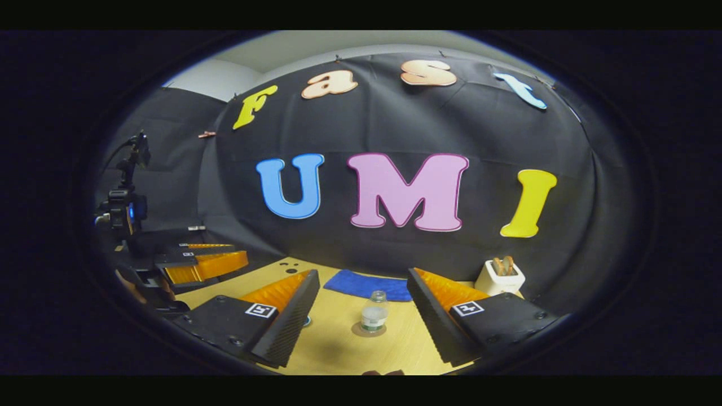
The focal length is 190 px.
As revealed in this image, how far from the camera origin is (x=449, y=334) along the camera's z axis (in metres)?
0.061

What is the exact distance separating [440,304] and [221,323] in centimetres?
11.6

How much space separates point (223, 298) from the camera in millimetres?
76

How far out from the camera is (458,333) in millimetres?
59

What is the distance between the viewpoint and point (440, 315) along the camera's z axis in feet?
0.253

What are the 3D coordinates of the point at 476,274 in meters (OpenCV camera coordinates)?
(0.506, 0.255, 0.631)

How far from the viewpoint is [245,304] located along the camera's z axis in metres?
0.076

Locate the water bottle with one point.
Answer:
(374, 316)

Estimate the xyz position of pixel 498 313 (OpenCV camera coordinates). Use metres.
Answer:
(0.072, 0.053, 0.060)

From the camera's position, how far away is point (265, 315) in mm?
70

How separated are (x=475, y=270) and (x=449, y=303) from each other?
28.25 inches

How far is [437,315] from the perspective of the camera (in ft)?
0.257

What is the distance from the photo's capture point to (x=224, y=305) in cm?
6.9
